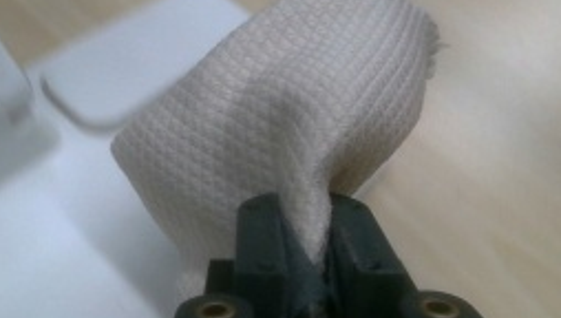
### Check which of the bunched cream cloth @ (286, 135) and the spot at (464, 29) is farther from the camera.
The spot at (464, 29)

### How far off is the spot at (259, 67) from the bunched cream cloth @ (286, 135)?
0.017 m

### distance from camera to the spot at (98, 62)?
0.181 m

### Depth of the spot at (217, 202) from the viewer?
0.094 m

